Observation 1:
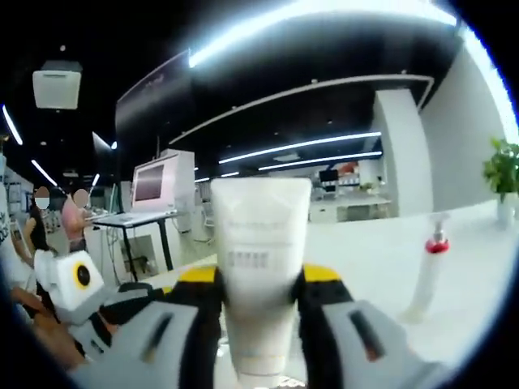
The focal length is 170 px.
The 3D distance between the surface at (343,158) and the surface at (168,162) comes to 510.8 cm.
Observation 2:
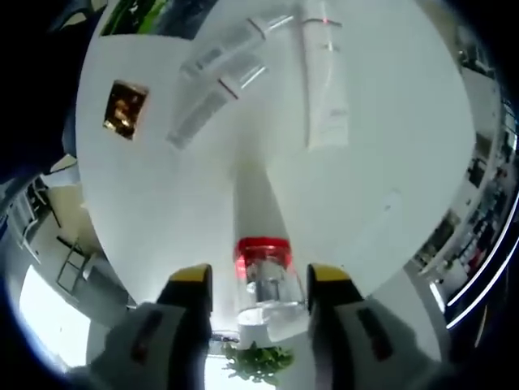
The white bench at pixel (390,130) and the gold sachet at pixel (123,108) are 37.3 cm apart.
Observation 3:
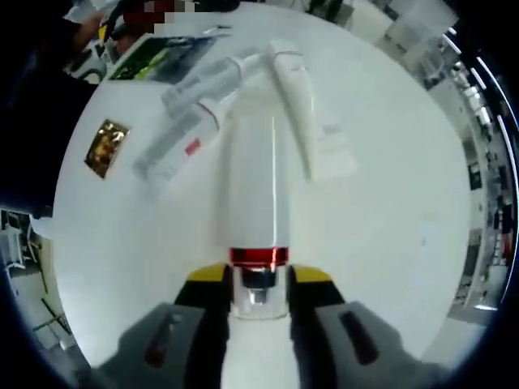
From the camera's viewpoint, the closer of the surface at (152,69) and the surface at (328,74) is the surface at (152,69).
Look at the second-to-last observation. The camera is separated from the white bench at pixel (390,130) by 19.4 cm.
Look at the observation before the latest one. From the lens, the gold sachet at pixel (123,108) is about 14.0 cm away.
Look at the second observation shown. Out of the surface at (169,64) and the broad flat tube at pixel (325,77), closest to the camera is the surface at (169,64).
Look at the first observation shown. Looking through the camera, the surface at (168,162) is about 64.8 cm away.
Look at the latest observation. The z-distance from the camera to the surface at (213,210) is 14.3 cm.
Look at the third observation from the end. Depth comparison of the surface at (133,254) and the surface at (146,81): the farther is the surface at (133,254).
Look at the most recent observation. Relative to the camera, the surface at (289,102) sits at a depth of 16.6 cm.
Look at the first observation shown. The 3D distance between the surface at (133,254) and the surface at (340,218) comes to 277.9 cm.
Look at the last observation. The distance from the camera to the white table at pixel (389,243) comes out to 16.2 cm.
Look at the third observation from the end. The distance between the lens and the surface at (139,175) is 70.0 cm.
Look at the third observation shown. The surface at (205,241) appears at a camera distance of 13.9 cm.
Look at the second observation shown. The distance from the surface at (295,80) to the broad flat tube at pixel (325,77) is 3.8 cm.
